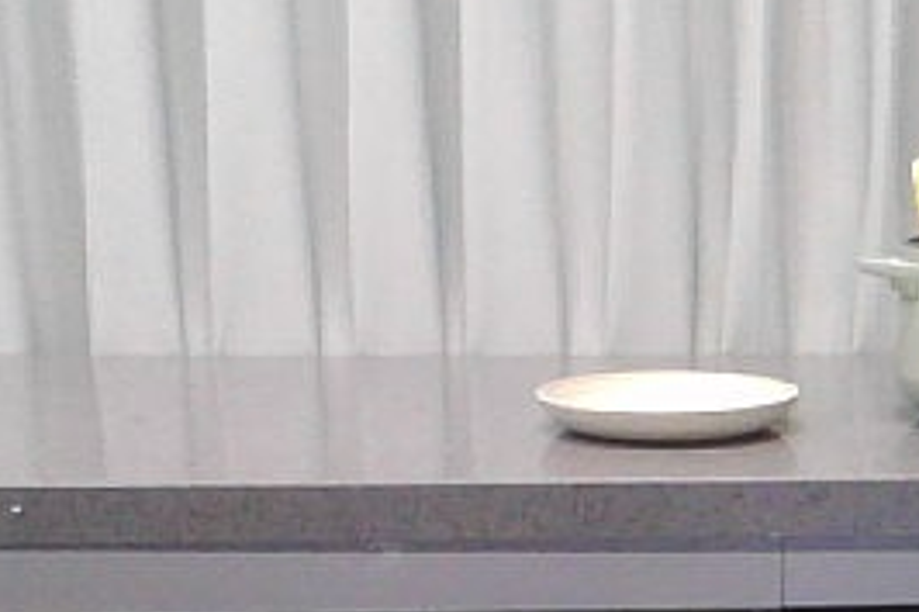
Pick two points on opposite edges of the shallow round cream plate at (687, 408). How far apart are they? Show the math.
True size: about 18.6 cm
Edges: (540, 408), (792, 408)
Size in the image = 792 - 540 = 252 px
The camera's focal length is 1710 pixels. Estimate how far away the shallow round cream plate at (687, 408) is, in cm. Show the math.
Depth = focal length * true size / size in the image = 1710 * 18.6 / 252 = 126.2 cm
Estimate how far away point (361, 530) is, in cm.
106.6
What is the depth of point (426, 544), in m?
1.105
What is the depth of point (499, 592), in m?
1.116
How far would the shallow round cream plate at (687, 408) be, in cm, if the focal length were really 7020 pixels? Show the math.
Depth = focal length * true size / size in the image = 7020 * 18.6 / 252 = 518.1 cm
